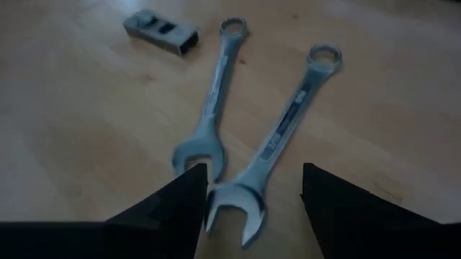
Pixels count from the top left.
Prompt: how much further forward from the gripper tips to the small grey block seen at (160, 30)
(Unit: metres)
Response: 0.110 metres

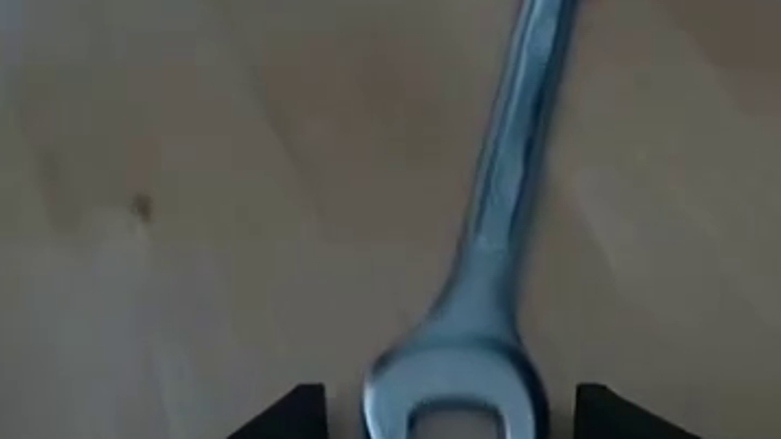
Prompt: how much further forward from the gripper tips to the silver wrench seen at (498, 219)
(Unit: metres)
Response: 0.029 metres

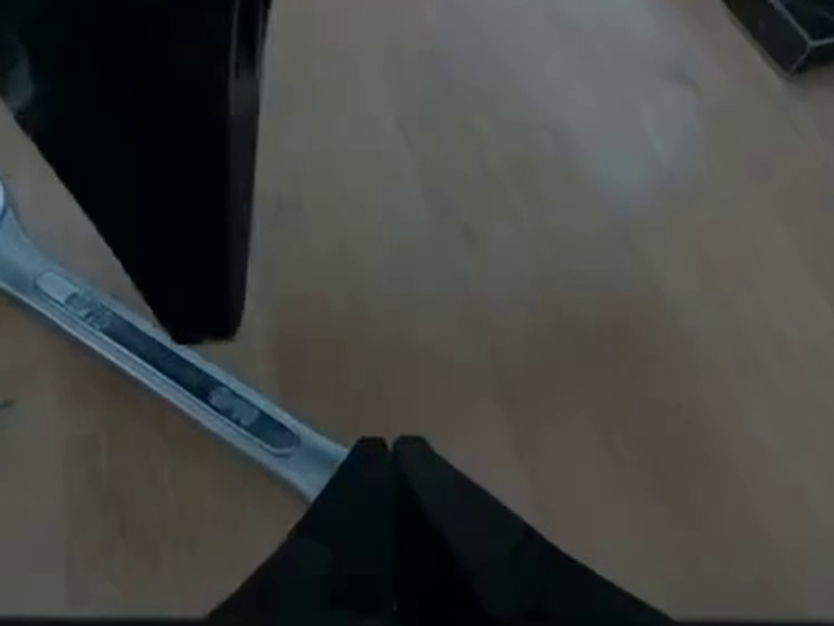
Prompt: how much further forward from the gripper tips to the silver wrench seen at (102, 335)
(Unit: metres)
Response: 0.039 metres

